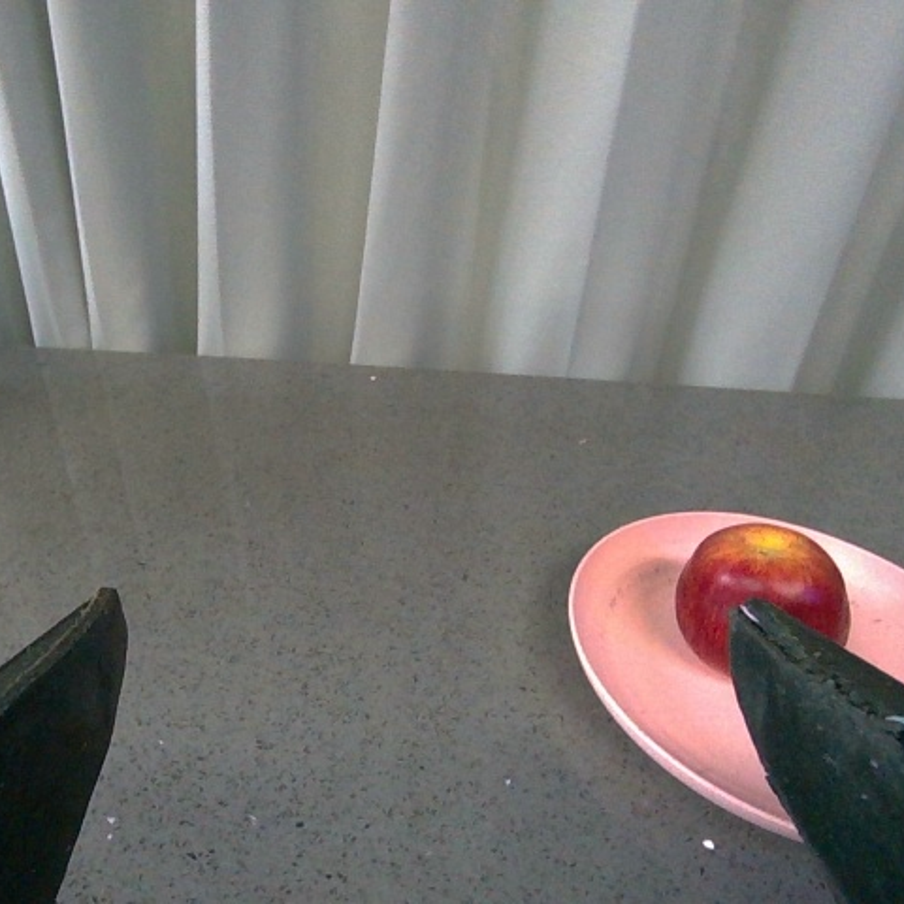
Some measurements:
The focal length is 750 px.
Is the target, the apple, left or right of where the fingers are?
right

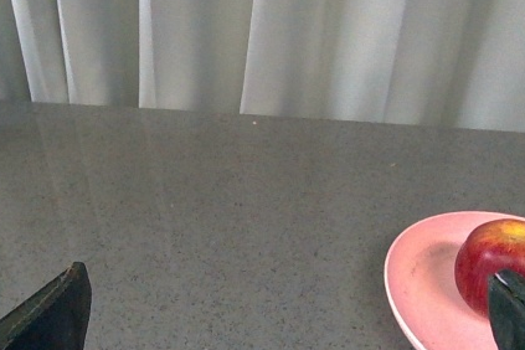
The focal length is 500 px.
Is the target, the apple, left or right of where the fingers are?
right

